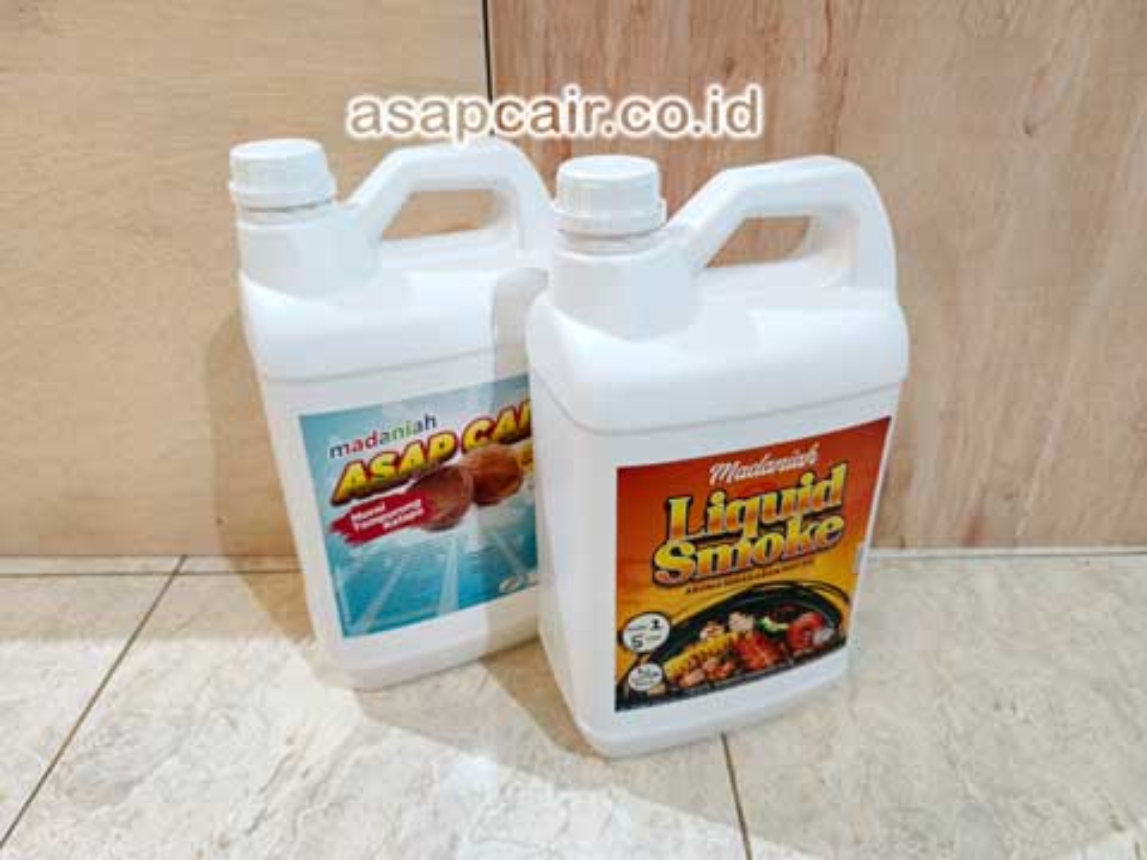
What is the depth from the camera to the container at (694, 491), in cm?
43.6
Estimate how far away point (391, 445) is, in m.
0.423
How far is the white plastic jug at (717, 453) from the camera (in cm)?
43.6
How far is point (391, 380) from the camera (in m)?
0.423
